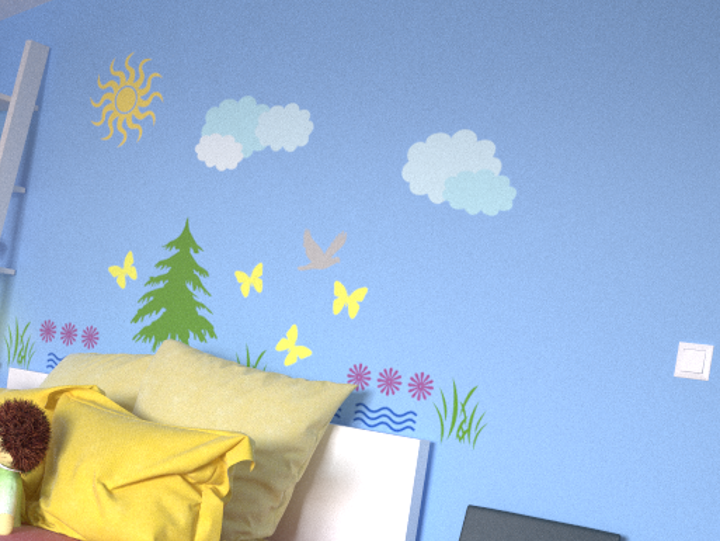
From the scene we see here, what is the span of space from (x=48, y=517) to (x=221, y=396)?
540mm

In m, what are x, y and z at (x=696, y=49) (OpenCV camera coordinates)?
(0.77, -0.50, 2.95)

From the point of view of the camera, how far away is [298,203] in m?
3.51

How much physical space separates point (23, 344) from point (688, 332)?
2.21m

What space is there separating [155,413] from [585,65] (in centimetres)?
137

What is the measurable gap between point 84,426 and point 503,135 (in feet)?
4.14

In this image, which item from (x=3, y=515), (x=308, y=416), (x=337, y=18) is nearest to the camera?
(x=3, y=515)

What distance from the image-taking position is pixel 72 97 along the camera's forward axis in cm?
408

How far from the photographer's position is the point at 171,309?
3.72 metres

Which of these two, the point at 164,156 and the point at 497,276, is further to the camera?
the point at 164,156

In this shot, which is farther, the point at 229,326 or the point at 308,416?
the point at 229,326

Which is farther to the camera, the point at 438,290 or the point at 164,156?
the point at 164,156

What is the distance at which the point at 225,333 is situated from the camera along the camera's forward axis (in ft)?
11.8

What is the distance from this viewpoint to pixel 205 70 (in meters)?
3.78

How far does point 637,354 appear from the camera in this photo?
2.90 m

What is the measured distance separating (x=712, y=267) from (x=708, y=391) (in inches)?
11.0

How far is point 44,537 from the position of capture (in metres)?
2.77

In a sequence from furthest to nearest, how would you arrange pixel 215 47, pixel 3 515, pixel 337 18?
pixel 215 47, pixel 337 18, pixel 3 515

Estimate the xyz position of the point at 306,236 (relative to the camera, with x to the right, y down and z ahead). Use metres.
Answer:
(-0.15, -0.09, 3.48)

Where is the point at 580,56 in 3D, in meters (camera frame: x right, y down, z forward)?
(0.53, -0.51, 3.11)

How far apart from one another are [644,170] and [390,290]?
2.39ft

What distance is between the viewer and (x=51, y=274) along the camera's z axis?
159 inches

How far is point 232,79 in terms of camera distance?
371 cm
